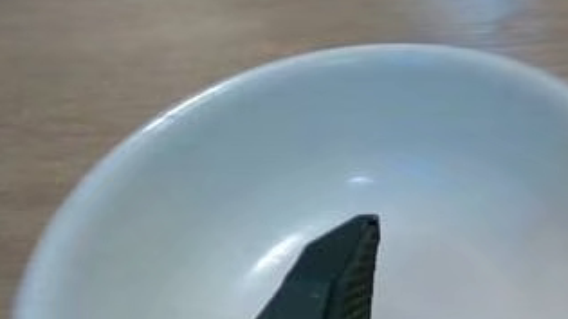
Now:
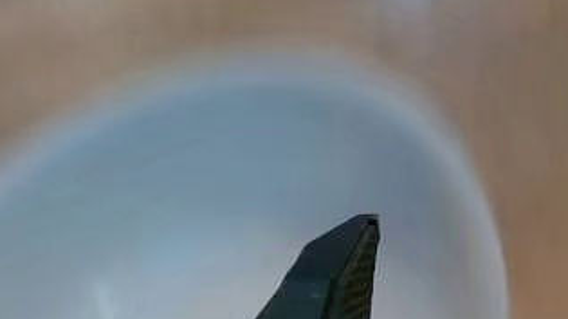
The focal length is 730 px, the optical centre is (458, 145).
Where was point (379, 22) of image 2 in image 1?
[473, 12]
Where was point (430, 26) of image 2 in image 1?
[517, 20]
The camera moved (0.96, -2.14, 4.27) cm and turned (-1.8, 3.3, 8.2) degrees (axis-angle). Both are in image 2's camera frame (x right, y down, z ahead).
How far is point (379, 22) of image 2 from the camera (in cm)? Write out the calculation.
Match in image 1: (473, 12)
Lens distortion: small
Without the rotation = (473, 12) rotated by (1.8, -3.3, -8.2) degrees = (410, -10)
Disparity in y = -10 - 22 = -32 px
Pixels from centre = -10 - 145 = -155 px
Depth = (focal length * move down - pixels from centre * move ahead) / disparity = (730 * (-2.14) - (-155) * 4.27) / (-32) = (-1562.2 - (-661.85)) / (-32) = -900.35 / (-32) = 28.1 cm
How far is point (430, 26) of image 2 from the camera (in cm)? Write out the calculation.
Match in image 1: (517, 20)
Lens distortion: small
Without the rotation = (517, 20) rotated by (1.8, -3.3, -8.2) degrees = (455, -8)
Disparity in y = -8 - 26 = -34 px
Pixels from centre = -8 - 145 = -153 px
Depth = (focal length * move down - pixels from centre * move ahead) / disparity = (730 * (-2.14) - (-153) * 4.27) / (-34) = (-1562.2 - (-653.31)) / (-34) = -908.89 / (-34) = 26.7 cm
